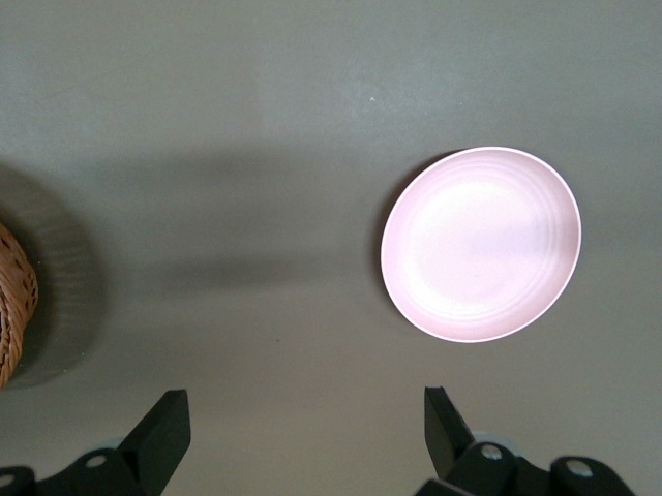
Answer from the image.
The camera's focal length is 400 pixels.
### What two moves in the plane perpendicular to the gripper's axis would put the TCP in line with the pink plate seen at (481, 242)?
right by 16.3 centimeters and up by 3.9 centimeters

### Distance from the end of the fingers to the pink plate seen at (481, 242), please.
29.8 centimeters

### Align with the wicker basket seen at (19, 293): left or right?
left

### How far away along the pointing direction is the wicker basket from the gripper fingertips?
18.7 centimeters

